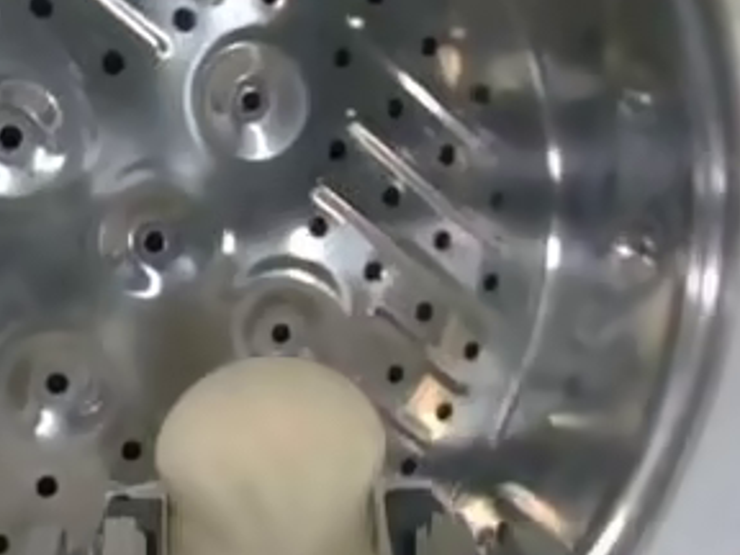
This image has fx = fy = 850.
In this image, the depth of the point at <461, 155> is roughly 30 centimetres.
From the lens, the point at <116, 263> is about 25 centimetres away.
The 3D distance between the point at <612, 343> and the point at <291, 186> comes to 11 centimetres.
The distance from the camera to the point at <291, 186> is 27 centimetres.
Judging by eye, the point at <612, 343> is 29 centimetres from the camera.
